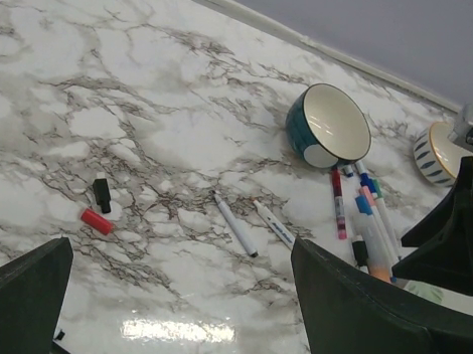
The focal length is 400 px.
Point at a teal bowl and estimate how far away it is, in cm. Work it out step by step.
Position in the image: (326, 125)
Edges: (299, 97), (354, 161)
Span in the image = sqrt((354 - 299)**2 + (161 - 97)**2) = 84 px
Real span ~ 10.4 cm
Distance = focal length * real span / span in the image = 400 * 10.4 / 84 = 49.5 cm
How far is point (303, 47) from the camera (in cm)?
64.7
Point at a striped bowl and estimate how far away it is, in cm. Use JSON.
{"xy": [438, 155], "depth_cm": 59.9}
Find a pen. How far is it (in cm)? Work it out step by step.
Position in the image: (225, 210)
Edges: (212, 192), (255, 256)
Span in the image = sqrt((255 - 212)**2 + (256 - 192)**2) = 77 px
Real span ~ 8.7 cm
Distance = focal length * real span / span in the image = 400 * 8.7 / 77 = 45.2 cm
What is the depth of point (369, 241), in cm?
52.6
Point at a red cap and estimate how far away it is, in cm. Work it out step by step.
Position in the image: (96, 220)
Edges: (83, 212), (110, 230)
Span in the image = sqrt((110 - 83)**2 + (230 - 212)**2) = 32 px
Real span ~ 3.1 cm
Distance = focal length * real span / span in the image = 400 * 3.1 / 32 = 38.8 cm
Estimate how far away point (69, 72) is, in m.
0.429
